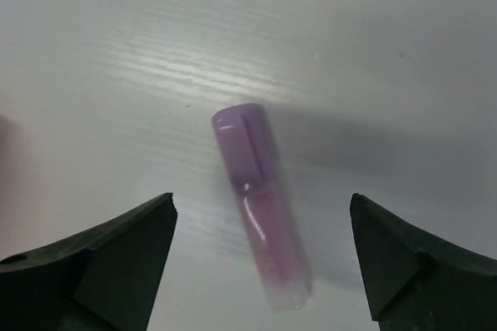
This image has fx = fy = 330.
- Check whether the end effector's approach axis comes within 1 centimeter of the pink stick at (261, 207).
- no
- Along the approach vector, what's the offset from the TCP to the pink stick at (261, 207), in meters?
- 0.010 meters from the fingertips.
